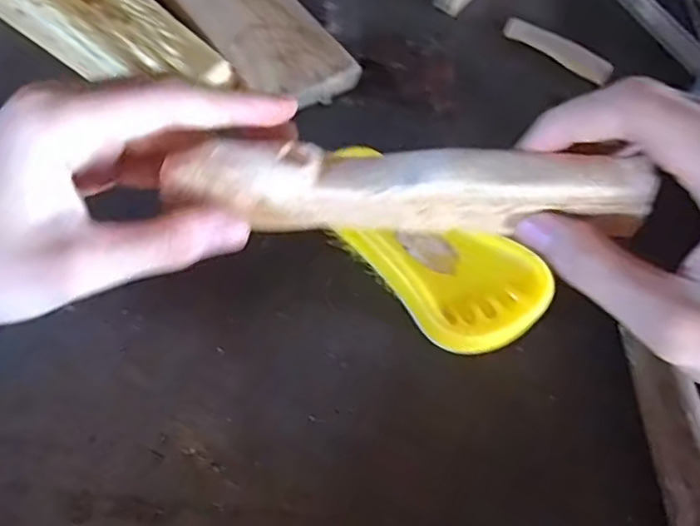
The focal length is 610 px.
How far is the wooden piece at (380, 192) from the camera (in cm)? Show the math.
Edges: (160, 180), (653, 201)
Real size ≈ 19.0 cm
Size in pixels = √((653 − 160)² + (201 − 180)²) = 493 px
Distance from the camera = focal length × real size ÷ size in pixels = 610 × 19.0 ÷ 493 = 23.5 cm
